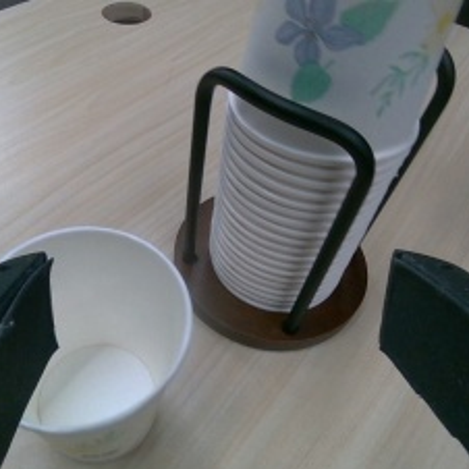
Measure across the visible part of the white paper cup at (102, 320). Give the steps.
Actual size ≈ 9.3 cm
Edge pixels: (94, 230), (114, 457)
Apparent size = √((114 − 94)² + (457 − 230)²) = 228 px
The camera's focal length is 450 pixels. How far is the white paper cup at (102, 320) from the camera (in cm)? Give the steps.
Depth = focal length × actual size ÷ apparent size = 450 × 9.3 ÷ 228 = 18.4 cm
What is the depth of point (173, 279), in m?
0.166
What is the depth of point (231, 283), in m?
0.231
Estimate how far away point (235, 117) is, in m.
0.167
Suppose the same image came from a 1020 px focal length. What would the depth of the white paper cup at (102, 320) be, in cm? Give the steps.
Depth = focal length × actual size ÷ apparent size = 1020 × 9.3 ÷ 228 = 41.6 cm
